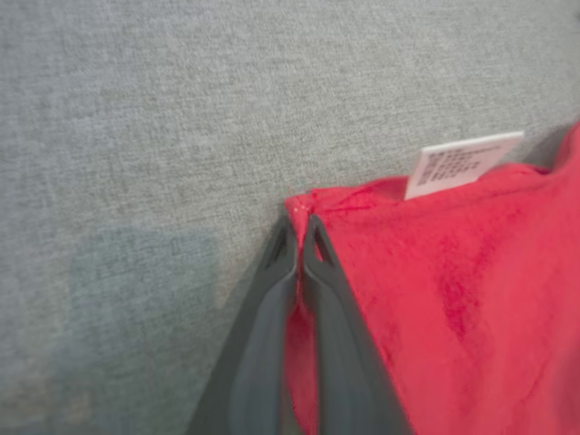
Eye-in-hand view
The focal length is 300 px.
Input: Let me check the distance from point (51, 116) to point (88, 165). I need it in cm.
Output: About 1.7 centimetres.
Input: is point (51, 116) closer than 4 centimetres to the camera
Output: no
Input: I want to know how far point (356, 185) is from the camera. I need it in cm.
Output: I'd estimate 10.0 centimetres.
